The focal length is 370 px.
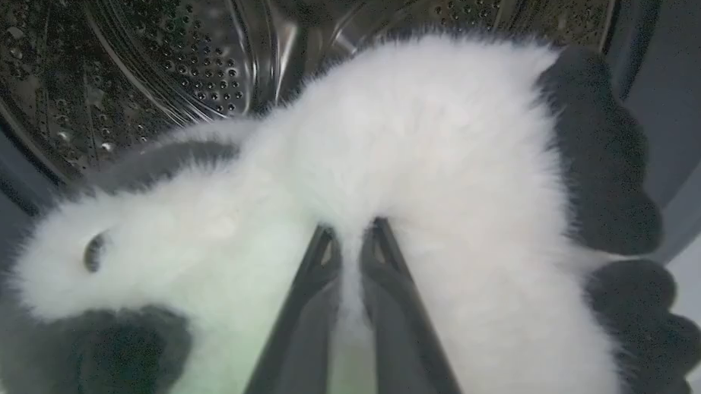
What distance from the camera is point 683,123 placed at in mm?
126

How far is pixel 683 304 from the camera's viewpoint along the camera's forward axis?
17.3 cm

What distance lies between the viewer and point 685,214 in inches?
5.12

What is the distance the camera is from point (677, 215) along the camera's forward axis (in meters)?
0.132

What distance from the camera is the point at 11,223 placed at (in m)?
0.179

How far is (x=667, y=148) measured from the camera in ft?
0.439

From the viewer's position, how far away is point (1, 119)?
7.35 inches
